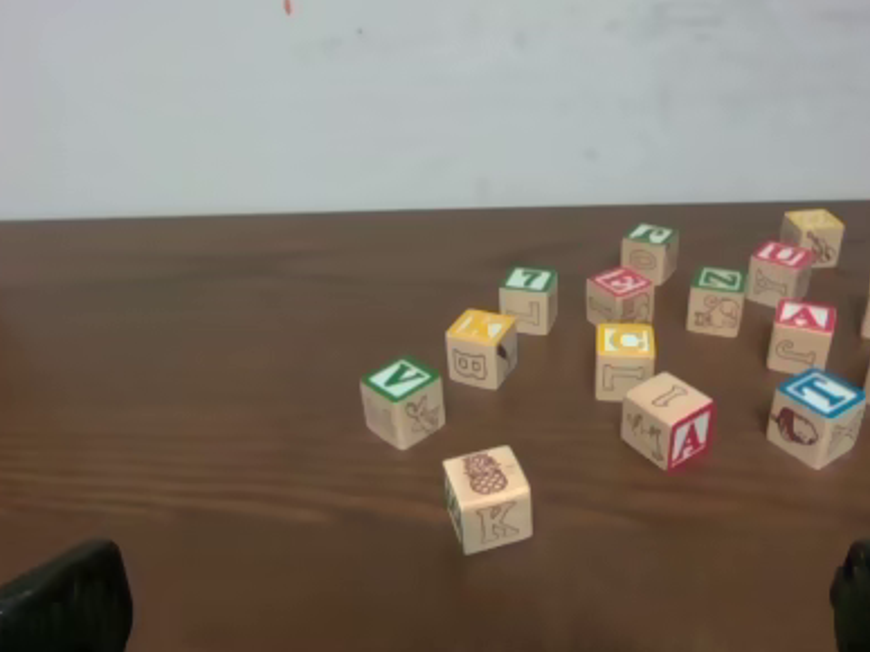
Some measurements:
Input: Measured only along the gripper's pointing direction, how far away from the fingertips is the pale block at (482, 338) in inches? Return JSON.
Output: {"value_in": 10.9}
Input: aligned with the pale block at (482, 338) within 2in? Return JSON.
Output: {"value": false}
